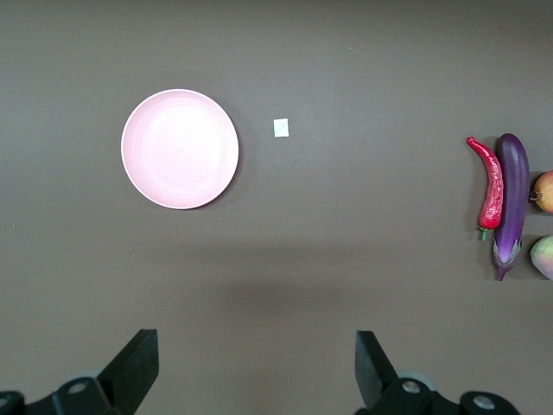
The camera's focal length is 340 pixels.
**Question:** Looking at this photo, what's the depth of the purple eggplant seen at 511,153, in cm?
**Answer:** About 54.1 cm.

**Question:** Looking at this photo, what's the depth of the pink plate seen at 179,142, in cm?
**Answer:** About 57.4 cm.

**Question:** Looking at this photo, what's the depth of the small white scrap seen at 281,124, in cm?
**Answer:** About 57.2 cm.

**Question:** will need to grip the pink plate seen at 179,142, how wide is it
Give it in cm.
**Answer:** About 19.9 cm.

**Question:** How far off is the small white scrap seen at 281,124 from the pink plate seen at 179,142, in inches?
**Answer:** About 7.0 in.

